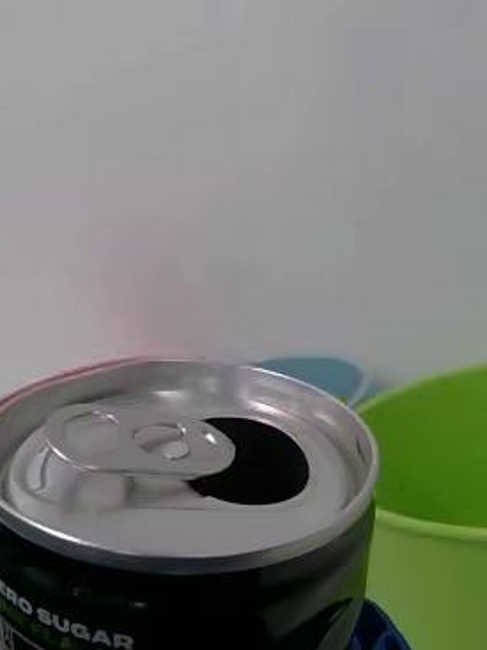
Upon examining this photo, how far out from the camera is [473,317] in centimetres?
39.9

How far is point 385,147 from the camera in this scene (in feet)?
1.318

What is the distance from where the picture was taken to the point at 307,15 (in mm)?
409

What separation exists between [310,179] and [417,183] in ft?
0.225

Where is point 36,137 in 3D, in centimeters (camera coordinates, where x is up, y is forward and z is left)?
(16.2, 59.8, 17.9)

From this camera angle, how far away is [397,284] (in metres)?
0.422

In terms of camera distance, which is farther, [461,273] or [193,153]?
[193,153]

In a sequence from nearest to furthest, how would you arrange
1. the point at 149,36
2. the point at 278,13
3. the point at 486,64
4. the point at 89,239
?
the point at 486,64 < the point at 278,13 < the point at 149,36 < the point at 89,239

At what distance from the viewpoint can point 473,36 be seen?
356 mm

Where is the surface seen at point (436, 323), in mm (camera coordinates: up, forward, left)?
(0, 414, -110)

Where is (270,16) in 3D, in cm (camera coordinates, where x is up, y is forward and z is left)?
(18.0, 42.4, -1.5)

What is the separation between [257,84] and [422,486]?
0.258 metres

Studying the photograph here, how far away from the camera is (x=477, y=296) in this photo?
1.291 feet

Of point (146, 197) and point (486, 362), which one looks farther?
point (146, 197)

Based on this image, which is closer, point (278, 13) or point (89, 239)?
point (278, 13)

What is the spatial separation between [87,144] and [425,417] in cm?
34.9

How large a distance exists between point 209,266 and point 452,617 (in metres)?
0.322

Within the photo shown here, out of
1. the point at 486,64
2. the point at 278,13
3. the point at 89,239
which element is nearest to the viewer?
the point at 486,64

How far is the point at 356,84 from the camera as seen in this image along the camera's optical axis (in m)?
0.402

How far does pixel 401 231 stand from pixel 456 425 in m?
0.115

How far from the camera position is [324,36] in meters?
0.405

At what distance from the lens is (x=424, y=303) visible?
1.362 feet
